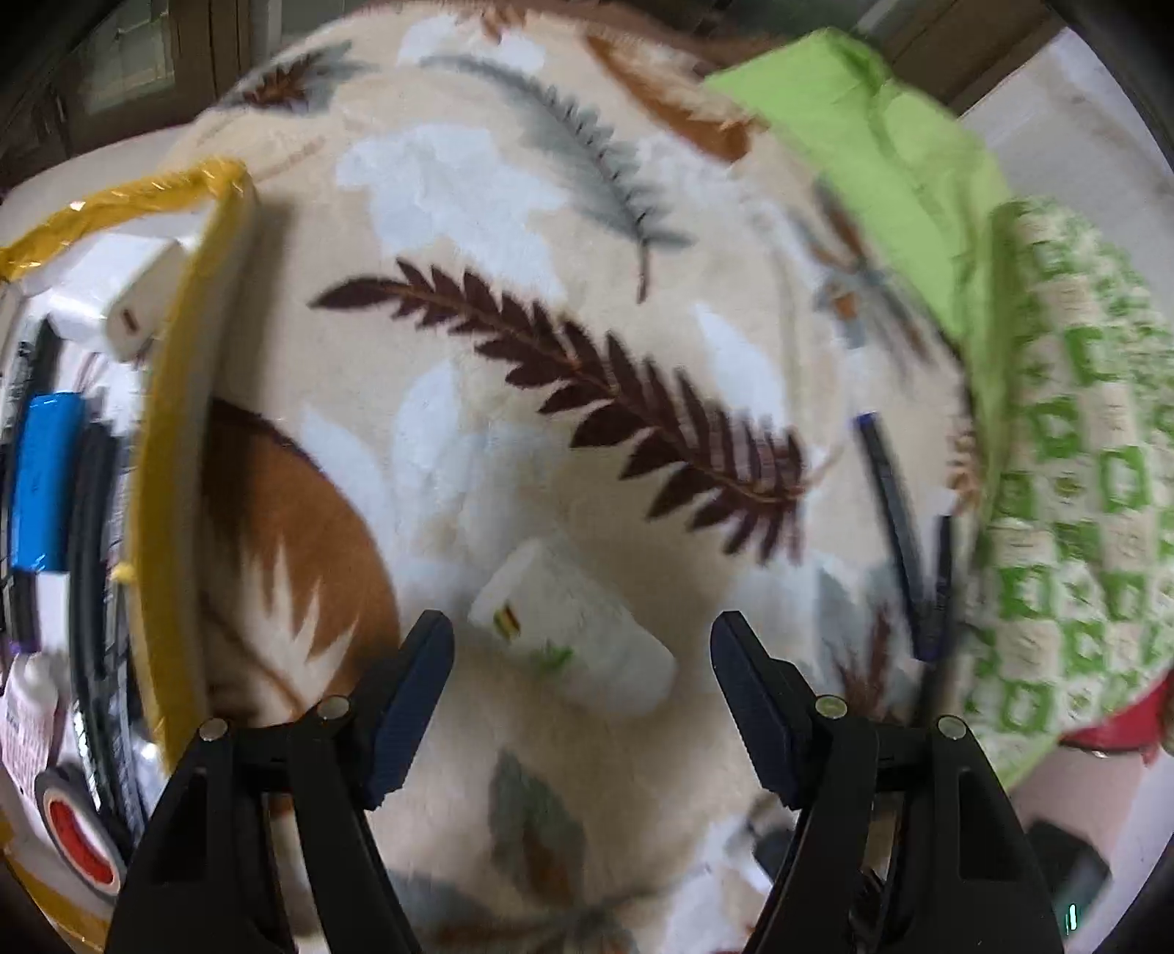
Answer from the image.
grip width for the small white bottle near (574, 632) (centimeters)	3.7
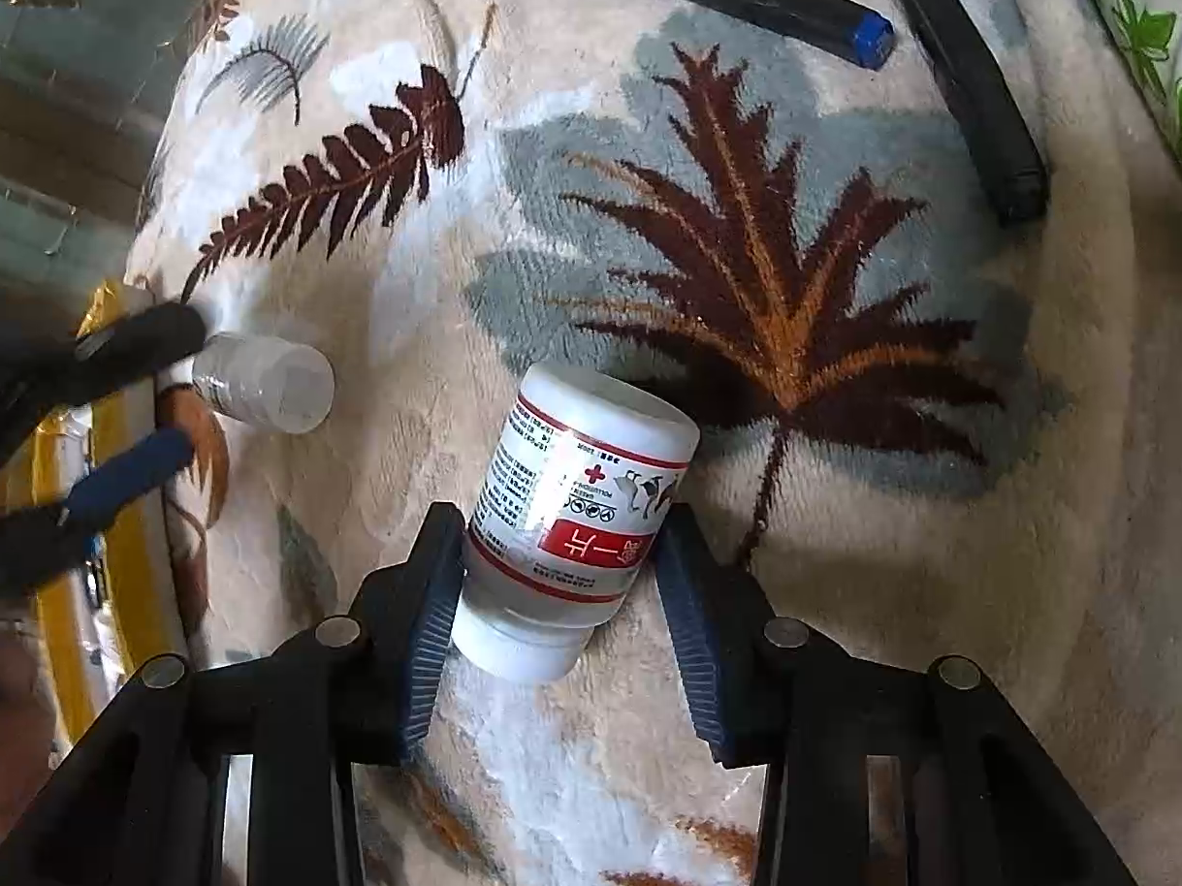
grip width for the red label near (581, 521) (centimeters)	3.3
